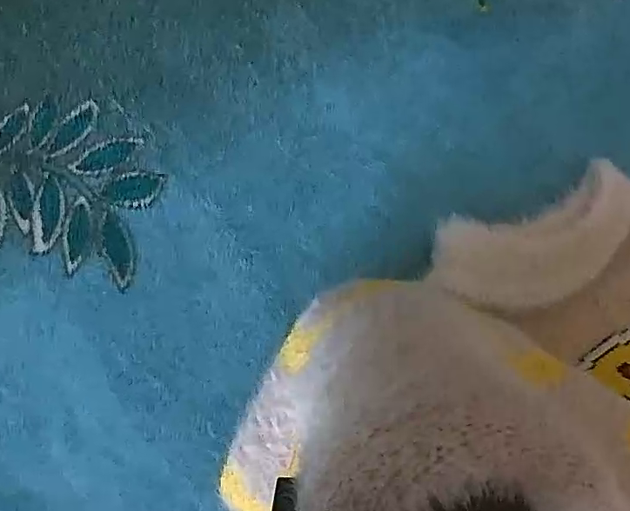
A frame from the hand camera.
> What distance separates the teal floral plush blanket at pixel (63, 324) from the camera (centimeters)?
roughly 17.7 cm
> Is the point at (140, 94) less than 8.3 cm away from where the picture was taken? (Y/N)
N
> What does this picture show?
A pale, fuzzy item with yellow patches lies on a blue-teal plush surface decorated with a leaf pattern.
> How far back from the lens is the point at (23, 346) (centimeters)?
roughly 17.1 cm
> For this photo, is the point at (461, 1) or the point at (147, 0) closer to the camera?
the point at (147, 0)
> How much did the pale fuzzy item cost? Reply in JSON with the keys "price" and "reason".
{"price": null, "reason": "The photo doesn't show what it cost."}
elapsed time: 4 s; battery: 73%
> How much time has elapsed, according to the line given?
The elapsed time is 4 s.
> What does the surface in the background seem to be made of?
It seems to be made of soft, plush fabric.
